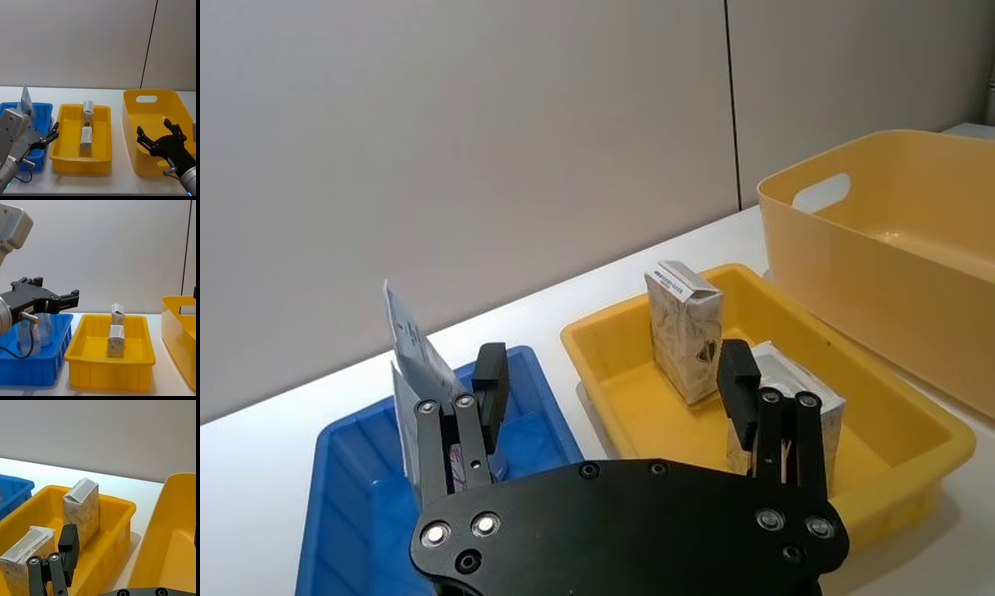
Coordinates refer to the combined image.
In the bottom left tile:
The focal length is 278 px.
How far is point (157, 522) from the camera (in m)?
0.40
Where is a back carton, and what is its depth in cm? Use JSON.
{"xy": [80, 508], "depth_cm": 40.5}
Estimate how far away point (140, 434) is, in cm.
62.4
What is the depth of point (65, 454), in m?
0.72
